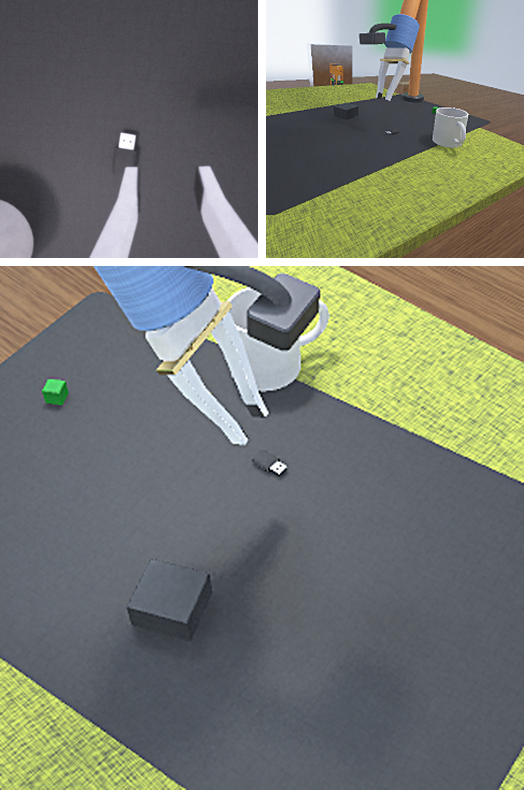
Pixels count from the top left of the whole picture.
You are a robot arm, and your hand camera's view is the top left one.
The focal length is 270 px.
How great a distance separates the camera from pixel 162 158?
21.6 centimetres

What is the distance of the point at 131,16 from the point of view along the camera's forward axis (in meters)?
0.209

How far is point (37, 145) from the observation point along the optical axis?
0.758 ft

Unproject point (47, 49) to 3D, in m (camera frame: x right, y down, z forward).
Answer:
(-0.065, -0.064, 0.221)

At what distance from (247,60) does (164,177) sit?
0.370ft

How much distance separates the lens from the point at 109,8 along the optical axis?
21.1cm

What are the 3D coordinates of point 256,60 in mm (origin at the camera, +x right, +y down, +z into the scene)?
(97, -53, 197)

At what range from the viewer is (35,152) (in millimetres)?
232

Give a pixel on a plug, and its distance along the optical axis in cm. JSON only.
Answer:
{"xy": [124, 153], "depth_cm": 21.2}

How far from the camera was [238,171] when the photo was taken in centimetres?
20.8

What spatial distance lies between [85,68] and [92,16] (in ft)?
0.134

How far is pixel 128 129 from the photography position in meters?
0.218

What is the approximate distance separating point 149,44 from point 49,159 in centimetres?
12.5

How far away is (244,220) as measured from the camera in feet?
0.692

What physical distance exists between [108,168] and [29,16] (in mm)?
138
